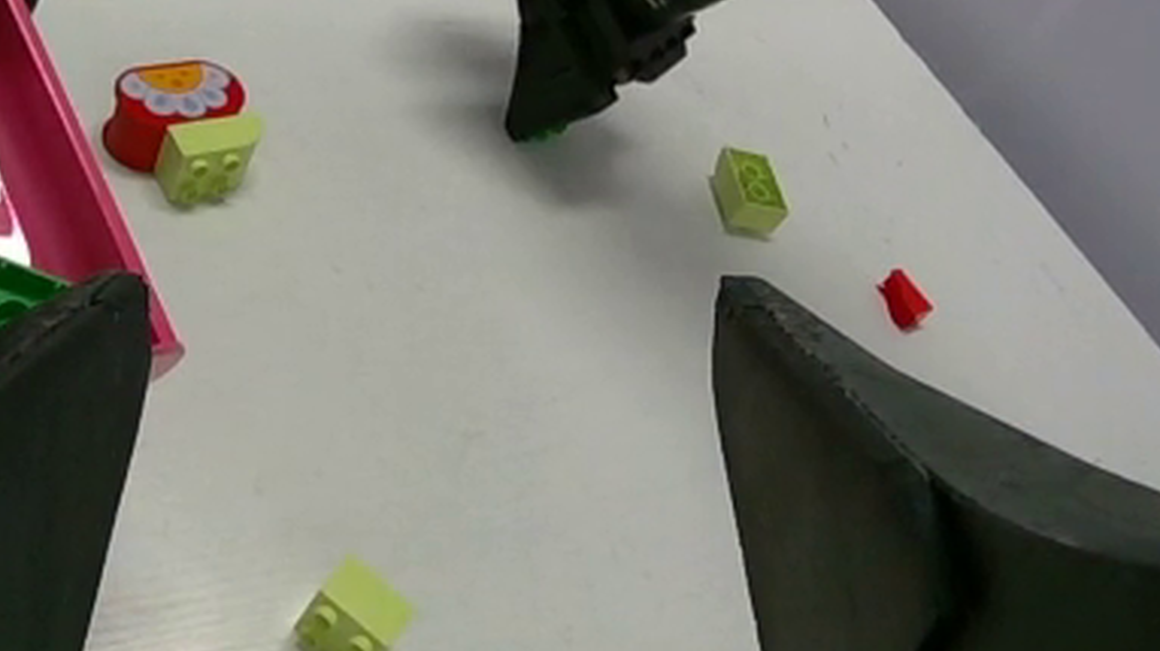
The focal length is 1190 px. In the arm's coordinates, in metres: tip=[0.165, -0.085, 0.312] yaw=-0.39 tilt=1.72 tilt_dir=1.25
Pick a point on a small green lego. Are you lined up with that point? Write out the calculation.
Small green lego: pixel (352, 622)
Where the gripper would land if lowered vertically: below the image
Error right in the image ≈ 0.080 m
Error up in the image ≈ 0.105 m
Image right, in the arm's axes = (cos(yaw), sin(yaw)) = (cos(-0.39), sin(-0.39)) = (0.925, -0.380)
Image up, in the arm's axes = (-sin(yaw), cos(yaw)) = (0.380, 0.925)
Move = error right × image right + error up × image up = 0.080 × (0.925, -0.380) + 0.105 × (0.380, 0.925) = (0.114, 0.067) m
Goal = tip + move = (0.165, -0.085) + (0.114, 0.067) = (0.279, -0.018) m
Distance to move = √(0.114² + 0.067²) = 0.132 m
Lined up (within 0.02 m)? 0.132 ≥ 0.02, so no
